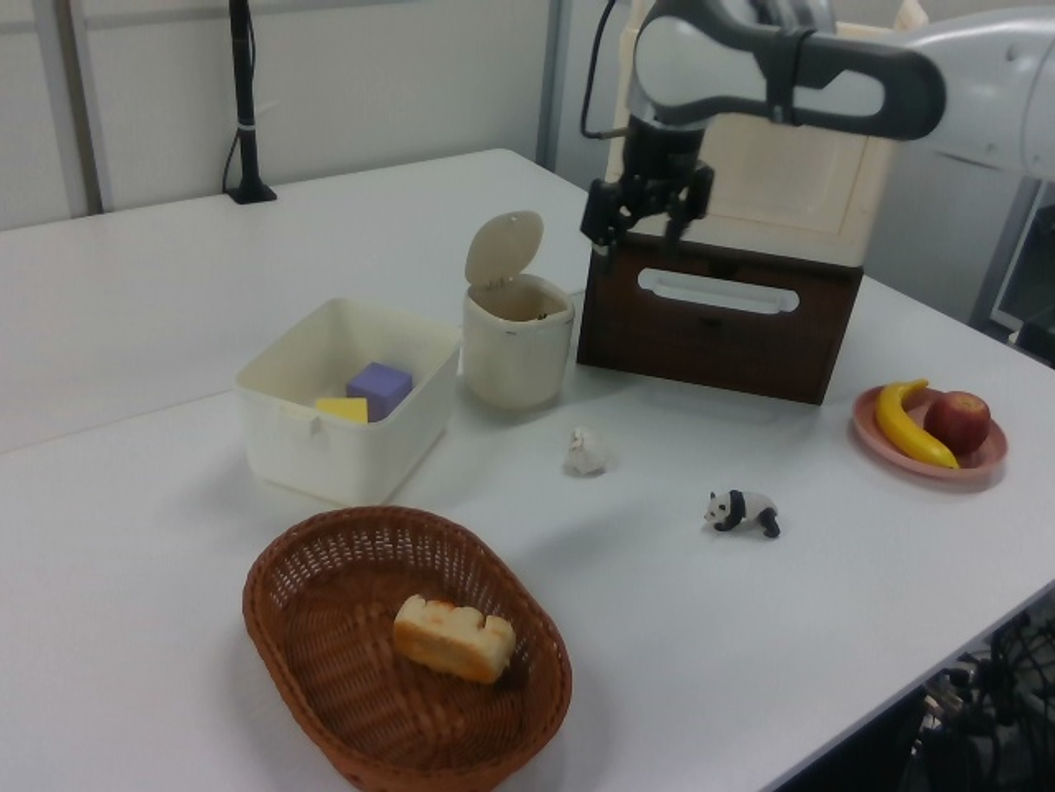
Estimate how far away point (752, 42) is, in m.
0.725
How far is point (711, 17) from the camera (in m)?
0.750
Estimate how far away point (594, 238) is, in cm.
99.8
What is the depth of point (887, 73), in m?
0.667
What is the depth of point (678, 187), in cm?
101.7
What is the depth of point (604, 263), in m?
1.037
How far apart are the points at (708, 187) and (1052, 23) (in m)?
0.430
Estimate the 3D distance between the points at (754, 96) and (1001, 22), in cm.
16.7
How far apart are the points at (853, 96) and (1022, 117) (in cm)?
10.8
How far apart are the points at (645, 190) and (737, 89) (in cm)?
25.3
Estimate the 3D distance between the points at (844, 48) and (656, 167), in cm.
29.0
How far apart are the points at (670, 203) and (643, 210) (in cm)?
3.4
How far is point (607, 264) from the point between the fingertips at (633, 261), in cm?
4.8
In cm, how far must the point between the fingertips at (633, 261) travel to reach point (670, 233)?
4.9
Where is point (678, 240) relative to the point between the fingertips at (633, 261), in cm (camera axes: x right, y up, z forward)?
4.7, 2.3, -0.1
